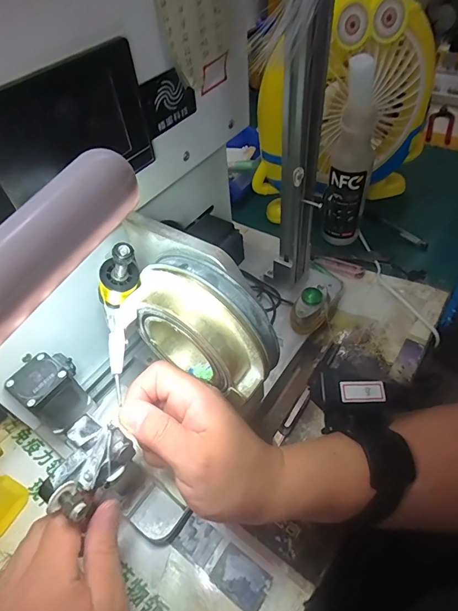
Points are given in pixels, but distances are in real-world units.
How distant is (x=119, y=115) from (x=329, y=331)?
1.043 feet

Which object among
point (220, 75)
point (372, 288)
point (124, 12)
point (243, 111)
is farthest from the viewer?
point (372, 288)

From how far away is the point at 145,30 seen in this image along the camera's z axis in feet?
0.82

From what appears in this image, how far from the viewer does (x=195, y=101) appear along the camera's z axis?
1.055ft

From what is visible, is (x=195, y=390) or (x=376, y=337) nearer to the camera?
(x=195, y=390)

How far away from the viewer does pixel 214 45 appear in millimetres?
302

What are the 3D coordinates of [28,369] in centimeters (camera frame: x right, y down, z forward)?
(-17.1, 5.5, 32.2)

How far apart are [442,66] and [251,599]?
3.221 ft

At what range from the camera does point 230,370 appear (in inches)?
9.76

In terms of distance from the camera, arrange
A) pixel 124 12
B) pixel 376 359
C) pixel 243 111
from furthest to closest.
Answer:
pixel 376 359, pixel 243 111, pixel 124 12

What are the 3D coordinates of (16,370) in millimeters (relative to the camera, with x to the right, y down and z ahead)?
(-187, 58, 330)

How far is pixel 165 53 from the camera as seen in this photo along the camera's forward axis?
10.56 inches

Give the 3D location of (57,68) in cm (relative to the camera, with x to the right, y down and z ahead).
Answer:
(-9.9, -13.6, 21.6)

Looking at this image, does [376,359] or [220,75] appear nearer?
[220,75]

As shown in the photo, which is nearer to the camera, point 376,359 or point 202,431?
point 202,431

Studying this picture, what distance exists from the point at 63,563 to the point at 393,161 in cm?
61.5

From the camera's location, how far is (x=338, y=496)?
10.00 inches

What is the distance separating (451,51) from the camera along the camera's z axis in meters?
0.74

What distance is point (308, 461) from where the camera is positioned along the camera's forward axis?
0.26 m

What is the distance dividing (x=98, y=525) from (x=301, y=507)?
135 millimetres

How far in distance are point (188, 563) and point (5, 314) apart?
30.0 cm

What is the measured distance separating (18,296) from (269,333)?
0.17 m

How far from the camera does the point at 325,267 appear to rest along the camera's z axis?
51.1 cm
